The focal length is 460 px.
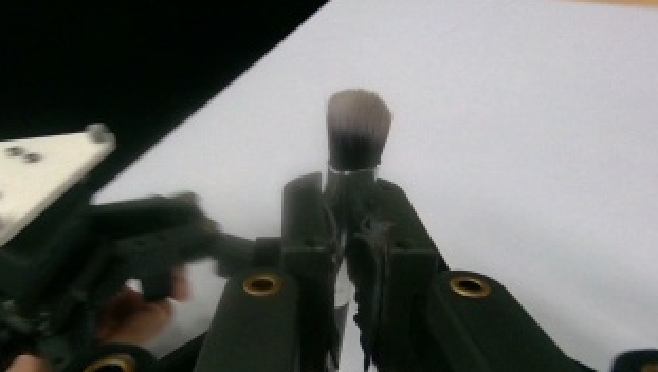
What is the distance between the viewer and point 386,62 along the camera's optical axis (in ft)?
1.425

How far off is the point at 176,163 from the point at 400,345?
0.414m

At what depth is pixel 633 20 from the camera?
0.352 m

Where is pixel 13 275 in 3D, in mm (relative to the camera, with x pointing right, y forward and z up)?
(-121, 166, -34)

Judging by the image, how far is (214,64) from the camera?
825 millimetres

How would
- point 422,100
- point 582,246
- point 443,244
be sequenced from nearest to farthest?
1. point 582,246
2. point 443,244
3. point 422,100

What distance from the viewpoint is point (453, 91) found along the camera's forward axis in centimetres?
37.4

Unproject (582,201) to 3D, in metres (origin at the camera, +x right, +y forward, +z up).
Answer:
(0.144, 0.273, -0.009)

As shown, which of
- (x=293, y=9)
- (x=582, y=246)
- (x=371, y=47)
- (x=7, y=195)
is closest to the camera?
(x=7, y=195)

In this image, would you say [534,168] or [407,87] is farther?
[407,87]

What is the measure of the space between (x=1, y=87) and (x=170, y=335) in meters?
0.479

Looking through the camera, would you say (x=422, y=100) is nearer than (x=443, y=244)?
No

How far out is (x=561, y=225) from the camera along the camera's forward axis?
26.9cm

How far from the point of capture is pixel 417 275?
0.077 m

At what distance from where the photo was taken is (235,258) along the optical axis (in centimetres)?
21.8

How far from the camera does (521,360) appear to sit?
0.056 m

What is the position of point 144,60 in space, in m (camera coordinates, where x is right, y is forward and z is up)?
(-0.296, 0.720, 0.203)

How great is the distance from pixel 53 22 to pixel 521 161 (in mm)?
622

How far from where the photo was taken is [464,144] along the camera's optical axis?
33.3 cm

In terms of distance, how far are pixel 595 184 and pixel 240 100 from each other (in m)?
0.340

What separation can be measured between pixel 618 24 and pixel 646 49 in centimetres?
3.7

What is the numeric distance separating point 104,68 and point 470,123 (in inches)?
22.42
